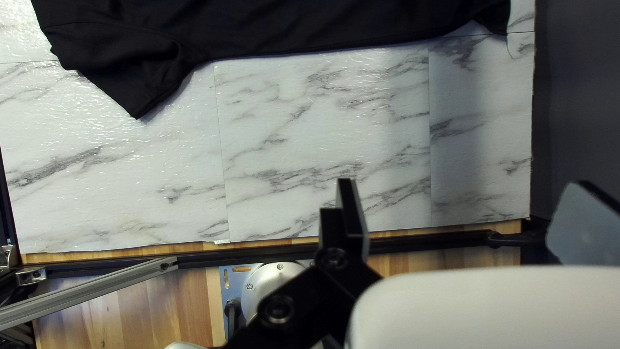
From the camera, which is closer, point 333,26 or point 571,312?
point 571,312

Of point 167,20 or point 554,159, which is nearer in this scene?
point 167,20

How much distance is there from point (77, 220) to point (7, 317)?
0.168 metres

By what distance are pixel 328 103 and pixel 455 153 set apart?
0.205 m

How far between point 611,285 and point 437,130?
0.502m

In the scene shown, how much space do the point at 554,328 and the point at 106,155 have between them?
0.566m

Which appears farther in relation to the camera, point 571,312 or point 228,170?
point 228,170

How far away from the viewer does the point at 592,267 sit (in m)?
0.078

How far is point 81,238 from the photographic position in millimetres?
535

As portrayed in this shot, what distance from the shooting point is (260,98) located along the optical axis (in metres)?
0.524

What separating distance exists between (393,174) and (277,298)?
1.582 ft

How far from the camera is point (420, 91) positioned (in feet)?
1.765

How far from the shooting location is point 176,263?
54.0 cm

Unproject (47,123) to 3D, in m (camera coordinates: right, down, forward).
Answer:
(-0.364, -0.071, 0.507)

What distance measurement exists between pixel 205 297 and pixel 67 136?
1.002 feet

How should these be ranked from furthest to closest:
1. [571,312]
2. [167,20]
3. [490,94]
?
[490,94], [167,20], [571,312]

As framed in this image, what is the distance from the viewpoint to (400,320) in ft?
0.219

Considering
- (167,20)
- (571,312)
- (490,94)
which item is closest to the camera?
(571,312)

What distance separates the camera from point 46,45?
1.611 ft

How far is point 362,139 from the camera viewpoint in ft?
1.783

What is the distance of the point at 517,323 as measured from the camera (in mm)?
65

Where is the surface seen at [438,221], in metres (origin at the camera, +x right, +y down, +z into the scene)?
(0.197, 0.073, 0.571)

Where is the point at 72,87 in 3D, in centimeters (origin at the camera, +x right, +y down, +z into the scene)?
(-32.6, -12.0, 50.2)
